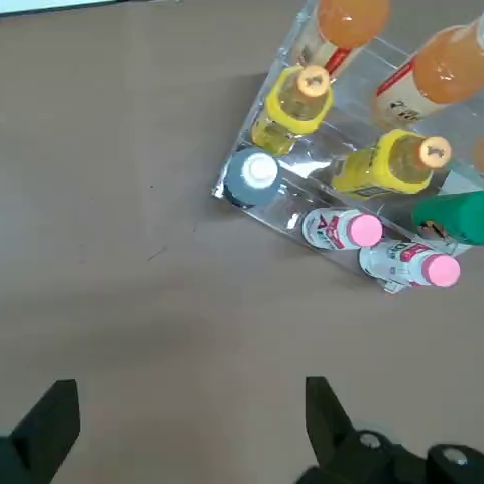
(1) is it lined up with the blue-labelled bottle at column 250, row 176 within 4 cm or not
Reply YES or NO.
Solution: NO
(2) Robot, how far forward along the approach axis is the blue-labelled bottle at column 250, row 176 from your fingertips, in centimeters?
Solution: 29.5 cm
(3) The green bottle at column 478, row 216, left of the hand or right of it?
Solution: Right
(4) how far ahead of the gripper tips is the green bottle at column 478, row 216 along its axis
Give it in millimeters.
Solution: 291 mm
